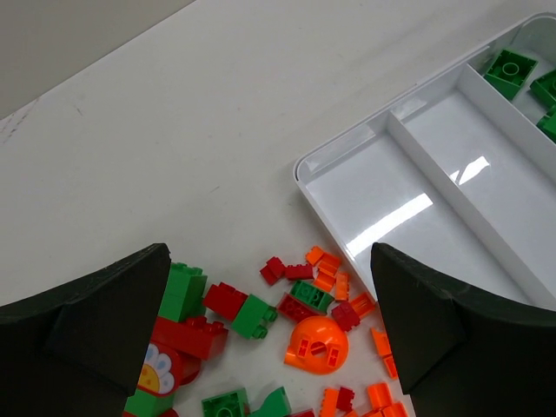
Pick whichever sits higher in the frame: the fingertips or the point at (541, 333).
the fingertips
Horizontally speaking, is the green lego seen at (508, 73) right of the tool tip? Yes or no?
yes
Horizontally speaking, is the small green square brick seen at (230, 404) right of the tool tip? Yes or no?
no
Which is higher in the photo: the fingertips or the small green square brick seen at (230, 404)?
the fingertips
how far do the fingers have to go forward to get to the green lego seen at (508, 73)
around 0.213 m
